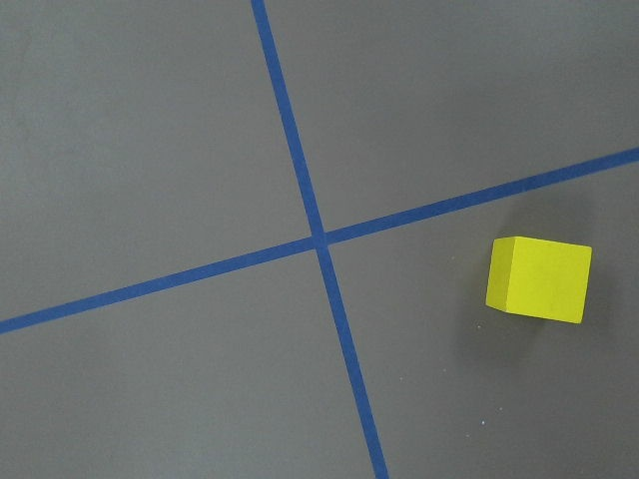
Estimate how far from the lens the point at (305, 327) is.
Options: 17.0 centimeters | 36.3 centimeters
36.3 centimeters
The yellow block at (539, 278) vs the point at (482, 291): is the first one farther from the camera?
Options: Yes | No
No
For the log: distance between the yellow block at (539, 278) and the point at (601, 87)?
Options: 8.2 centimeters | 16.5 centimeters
16.5 centimeters
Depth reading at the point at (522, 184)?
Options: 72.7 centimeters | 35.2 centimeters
35.2 centimeters
